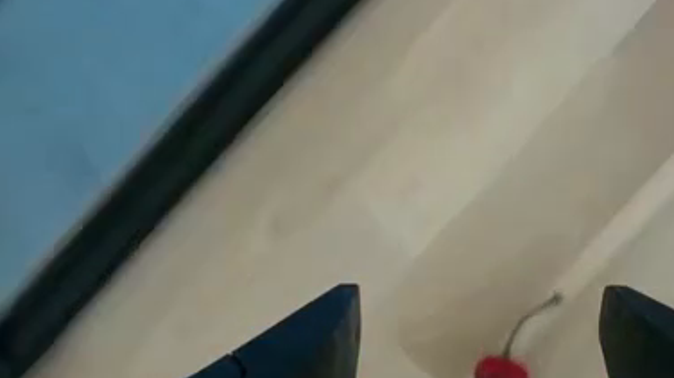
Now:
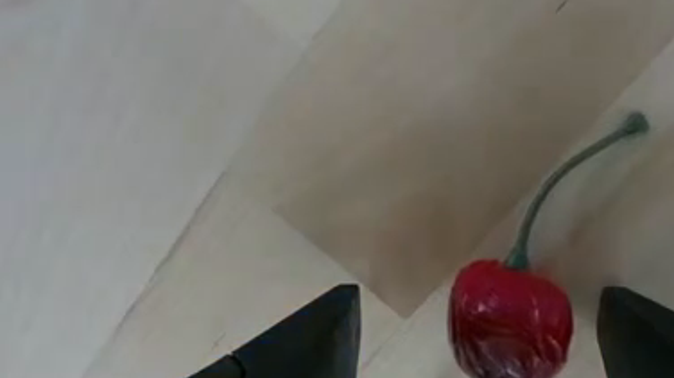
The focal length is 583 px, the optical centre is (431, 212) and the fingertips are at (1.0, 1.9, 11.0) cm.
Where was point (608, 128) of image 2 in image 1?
[546, 298]
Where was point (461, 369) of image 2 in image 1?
out of view
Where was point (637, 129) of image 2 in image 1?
[558, 300]
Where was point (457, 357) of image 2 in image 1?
out of view
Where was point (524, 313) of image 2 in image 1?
out of view
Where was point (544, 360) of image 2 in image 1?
out of view
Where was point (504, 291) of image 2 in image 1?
[502, 368]
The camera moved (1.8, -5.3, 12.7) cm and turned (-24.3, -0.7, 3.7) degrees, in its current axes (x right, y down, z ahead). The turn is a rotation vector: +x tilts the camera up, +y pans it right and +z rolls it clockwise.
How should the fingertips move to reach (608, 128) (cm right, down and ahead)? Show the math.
Same point in image 1: (546, 298)
Lens distortion: small
Without the rotation = (546, 298) rotated by (24.3, 0.7, -3.7) degrees = (554, 38)
Disparity in y = 38 − 128 = -90 px
Pixels from centre = 38 − 212 = -174 px
Depth = (focal length × move down − pixels from centre × move ahead) ÷ disparity = (583 × (-5.3) − (-174) × 12.7) ÷ (-90) = (-3089.9 − (-2209.8)) ÷ (-90) = -880.1 ÷ (-90) = 9.8 cm
Right of the camera = (x − centre x) × depth ÷ focal length = (608 − 431) × 9.8 ÷ 583 = 3.0 cm
Down from the camera = (y − centre y) × depth ÷ focal length = (128 − 212) × 9.8 ÷ 583 = -1.4 cm
Offset = (right, down, depth) − fingertips = (3.0, -1.4, 9.8) − (1.0, 1.9, 11.0) = (2.0, -3.3, -1.2) cm
Between the fingers? no
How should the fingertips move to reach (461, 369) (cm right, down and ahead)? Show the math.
Same point in image 1: out of view, so can't triangulate
Depth by eye ≈ 10.6 cm
Right of the camera = (x − centre x) × depth ÷ focal length = (461 − 431) × 10.6 ÷ 583 = 0.5 cm
Down from the camera = (y − centre y) × depth ÷ focal length = (369 − 212) × 10.6 ÷ 583 = 2.9 cm
Offset = (right, down, depth) − fingertips = (0.5, 2.9, 10.6) − (1.0, 1.9, 11.0) = (-0.5, 1.0, -0.4) cm
Between the fingers? yes
